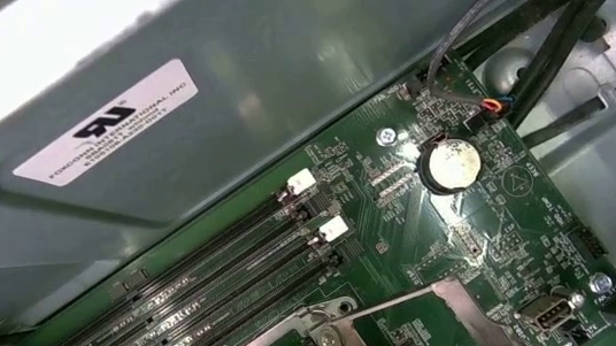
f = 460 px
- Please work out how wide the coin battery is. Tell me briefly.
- Close to 0.9 inches.
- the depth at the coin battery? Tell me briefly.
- It's about 6.9 inches away.
